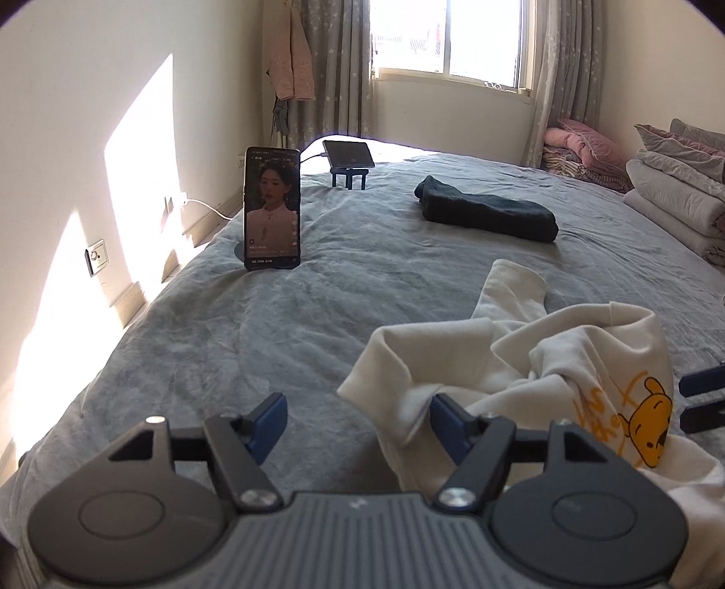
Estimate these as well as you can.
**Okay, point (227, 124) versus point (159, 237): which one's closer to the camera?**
point (159, 237)

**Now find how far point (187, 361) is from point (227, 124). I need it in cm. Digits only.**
192.3

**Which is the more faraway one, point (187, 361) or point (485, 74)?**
point (485, 74)

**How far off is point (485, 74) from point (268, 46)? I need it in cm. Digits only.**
167.4

